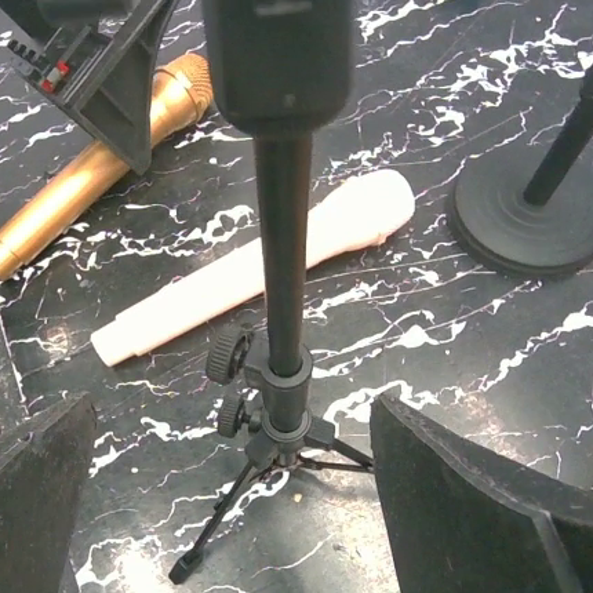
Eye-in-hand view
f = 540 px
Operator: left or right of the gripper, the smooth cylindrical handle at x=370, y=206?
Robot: Right
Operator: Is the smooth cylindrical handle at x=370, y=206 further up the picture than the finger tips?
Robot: Yes
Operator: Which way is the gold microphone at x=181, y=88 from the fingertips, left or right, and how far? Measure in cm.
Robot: 4.1 cm to the left
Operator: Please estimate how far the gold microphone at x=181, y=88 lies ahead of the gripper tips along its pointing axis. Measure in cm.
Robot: 33.2 cm
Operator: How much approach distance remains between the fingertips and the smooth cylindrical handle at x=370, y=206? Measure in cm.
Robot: 21.3 cm
